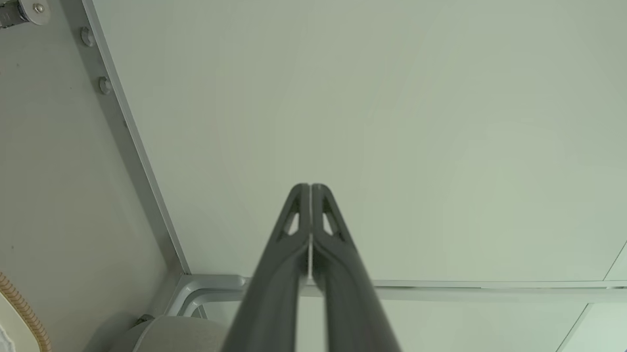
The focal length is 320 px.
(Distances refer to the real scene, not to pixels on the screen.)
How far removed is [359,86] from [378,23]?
11.0cm

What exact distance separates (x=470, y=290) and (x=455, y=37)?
0.669m

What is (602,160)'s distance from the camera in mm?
626

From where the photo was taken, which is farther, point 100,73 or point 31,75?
point 100,73

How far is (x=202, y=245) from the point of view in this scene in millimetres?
856

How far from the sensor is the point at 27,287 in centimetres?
49.6

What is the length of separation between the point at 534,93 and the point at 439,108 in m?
0.160

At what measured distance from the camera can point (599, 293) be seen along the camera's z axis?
807mm

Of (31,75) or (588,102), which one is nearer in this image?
(31,75)

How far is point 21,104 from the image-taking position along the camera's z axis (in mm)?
486

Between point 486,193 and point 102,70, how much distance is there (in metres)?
0.872

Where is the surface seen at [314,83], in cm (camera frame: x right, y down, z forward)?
(0.3, -17.5, 59.8)

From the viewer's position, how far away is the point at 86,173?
24.76 inches

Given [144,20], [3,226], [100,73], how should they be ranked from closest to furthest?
[3,226] < [144,20] < [100,73]

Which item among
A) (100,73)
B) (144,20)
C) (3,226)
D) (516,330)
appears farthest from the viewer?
(516,330)

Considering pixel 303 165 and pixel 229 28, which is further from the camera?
pixel 303 165

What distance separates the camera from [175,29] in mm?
558

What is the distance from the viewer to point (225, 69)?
59.4cm

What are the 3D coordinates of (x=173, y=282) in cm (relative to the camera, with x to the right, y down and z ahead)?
(-43.5, 33.4, 98.3)

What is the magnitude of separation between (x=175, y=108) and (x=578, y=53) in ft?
2.391

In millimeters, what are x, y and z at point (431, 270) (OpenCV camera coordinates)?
(312, 248, 852)

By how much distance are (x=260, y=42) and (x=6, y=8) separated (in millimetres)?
369

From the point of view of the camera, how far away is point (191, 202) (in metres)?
0.775
